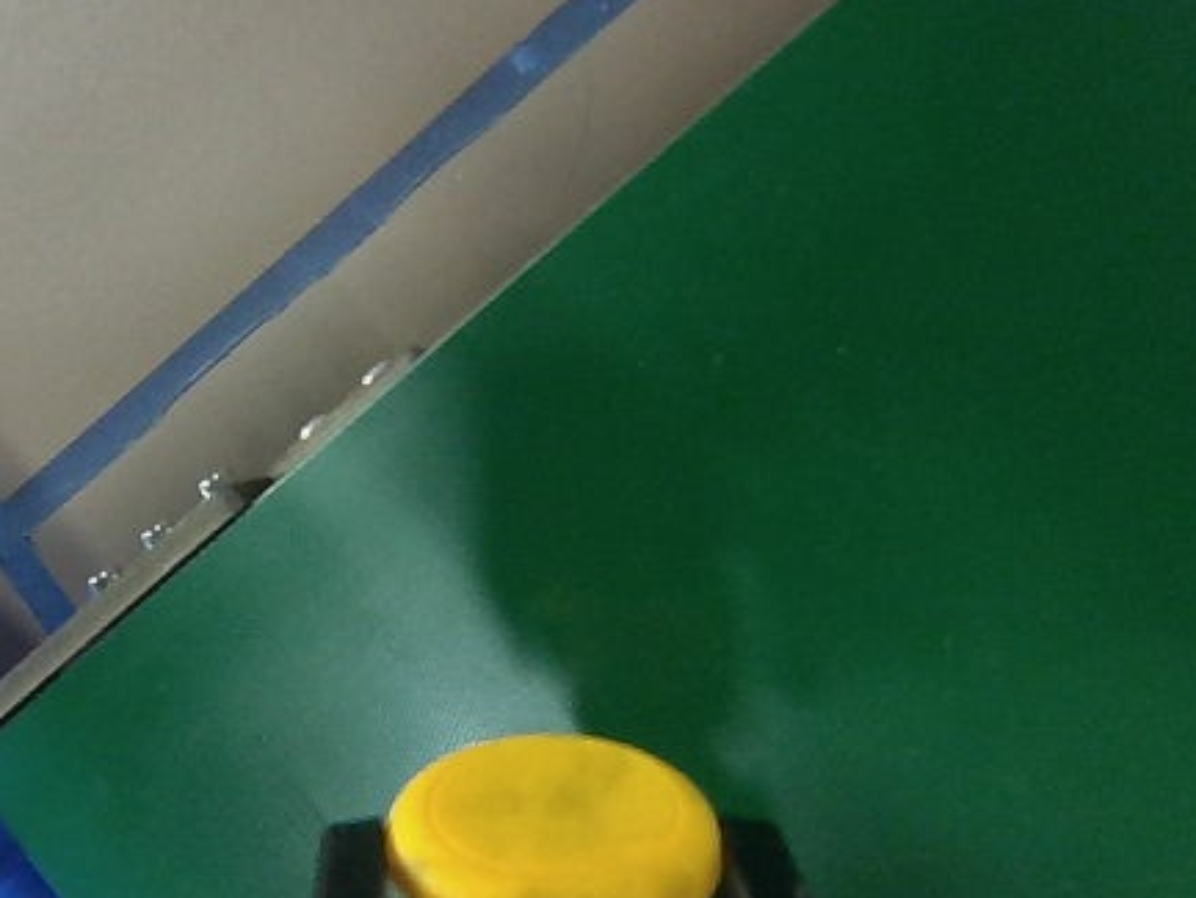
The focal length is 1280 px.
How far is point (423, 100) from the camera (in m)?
0.279
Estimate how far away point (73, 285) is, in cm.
30.0
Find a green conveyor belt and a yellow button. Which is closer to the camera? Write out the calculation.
Green conveyor belt: pixel (871, 479), depth: about 19.4 cm
Yellow button: pixel (553, 852), depth: about 14.1 cm
Comparison: 14.1 < 19.4
Answer: yellow button
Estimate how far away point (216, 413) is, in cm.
29.3
